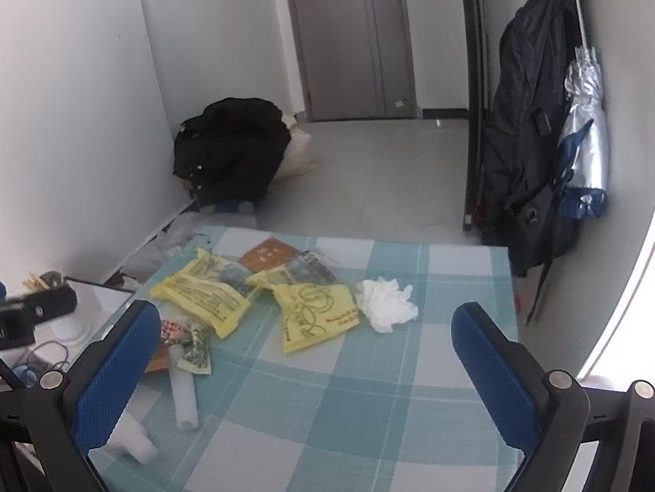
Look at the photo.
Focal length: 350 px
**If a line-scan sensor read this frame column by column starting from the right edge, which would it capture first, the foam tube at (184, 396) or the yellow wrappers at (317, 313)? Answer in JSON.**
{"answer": "the yellow wrappers"}

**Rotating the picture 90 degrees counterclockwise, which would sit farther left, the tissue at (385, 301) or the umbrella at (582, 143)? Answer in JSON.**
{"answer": "the umbrella"}

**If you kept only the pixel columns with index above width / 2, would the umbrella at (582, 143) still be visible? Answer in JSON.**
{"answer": "yes"}

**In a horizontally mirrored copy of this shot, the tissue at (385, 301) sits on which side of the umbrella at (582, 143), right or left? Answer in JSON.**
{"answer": "right"}

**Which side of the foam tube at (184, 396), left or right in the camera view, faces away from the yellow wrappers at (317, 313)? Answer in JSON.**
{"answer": "left"}

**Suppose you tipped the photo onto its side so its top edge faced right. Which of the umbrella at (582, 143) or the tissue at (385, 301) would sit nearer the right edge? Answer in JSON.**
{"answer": "the umbrella"}

